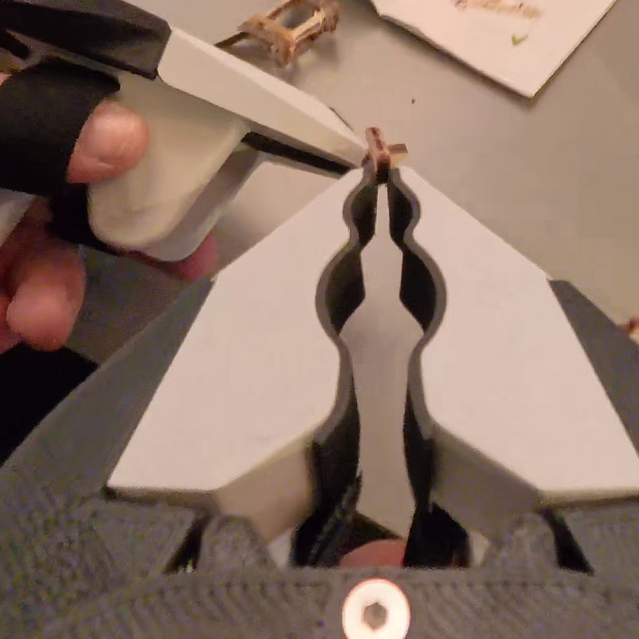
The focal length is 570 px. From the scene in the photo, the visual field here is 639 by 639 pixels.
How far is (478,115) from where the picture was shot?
24.5 centimetres

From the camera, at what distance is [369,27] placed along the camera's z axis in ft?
0.877

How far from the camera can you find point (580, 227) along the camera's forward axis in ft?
0.728

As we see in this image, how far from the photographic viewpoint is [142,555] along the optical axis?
0.065 meters

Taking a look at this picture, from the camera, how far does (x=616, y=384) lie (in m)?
0.075

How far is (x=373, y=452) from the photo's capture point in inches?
7.91

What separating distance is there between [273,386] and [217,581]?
26 millimetres

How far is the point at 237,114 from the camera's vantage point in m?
0.147

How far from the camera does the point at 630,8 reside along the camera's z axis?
10.28 inches

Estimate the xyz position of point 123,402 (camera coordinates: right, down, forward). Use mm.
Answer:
(-24, 10, 79)

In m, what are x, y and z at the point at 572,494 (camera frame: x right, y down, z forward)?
(0.029, 0.019, 0.065)

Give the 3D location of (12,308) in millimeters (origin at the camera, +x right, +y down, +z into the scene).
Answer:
(-85, -6, 173)

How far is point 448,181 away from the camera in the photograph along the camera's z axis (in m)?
0.234

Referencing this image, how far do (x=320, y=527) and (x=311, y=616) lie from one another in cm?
14.4

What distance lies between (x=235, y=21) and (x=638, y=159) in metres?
0.208
